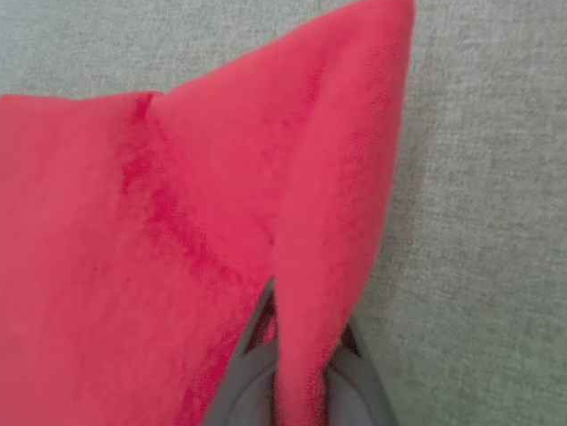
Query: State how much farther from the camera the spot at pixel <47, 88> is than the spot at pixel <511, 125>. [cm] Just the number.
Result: 10.0
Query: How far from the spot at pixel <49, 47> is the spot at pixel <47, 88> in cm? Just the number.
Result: 2.6
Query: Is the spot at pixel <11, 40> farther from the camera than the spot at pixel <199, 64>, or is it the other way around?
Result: spot at pixel <11, 40>
